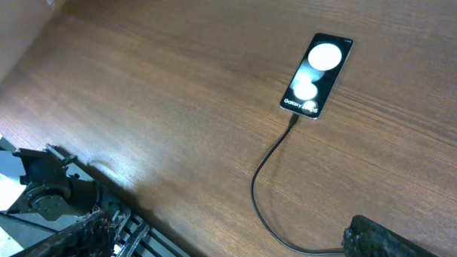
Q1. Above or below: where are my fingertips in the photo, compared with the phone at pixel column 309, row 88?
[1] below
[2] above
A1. 1

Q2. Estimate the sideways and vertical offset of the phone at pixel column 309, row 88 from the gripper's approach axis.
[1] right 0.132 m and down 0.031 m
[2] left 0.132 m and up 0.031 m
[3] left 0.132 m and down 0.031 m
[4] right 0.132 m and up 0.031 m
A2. 1

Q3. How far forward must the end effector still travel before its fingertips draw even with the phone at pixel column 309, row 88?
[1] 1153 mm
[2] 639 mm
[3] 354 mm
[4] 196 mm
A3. 3

